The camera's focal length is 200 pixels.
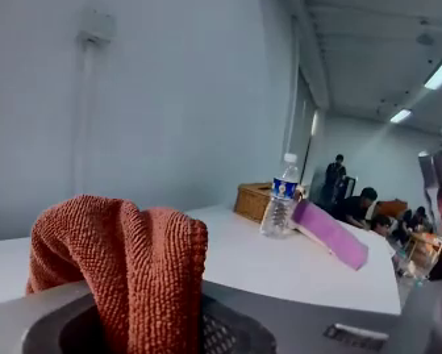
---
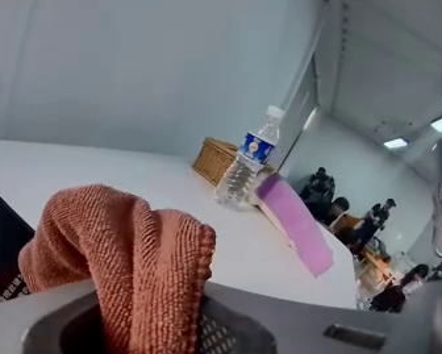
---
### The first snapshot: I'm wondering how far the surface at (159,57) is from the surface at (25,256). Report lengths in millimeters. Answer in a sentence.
That's roughly 632 millimeters.

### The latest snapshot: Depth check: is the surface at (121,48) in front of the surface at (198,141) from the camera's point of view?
yes

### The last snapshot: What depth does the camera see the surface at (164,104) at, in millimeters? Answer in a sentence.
Its depth is about 620 millimeters.

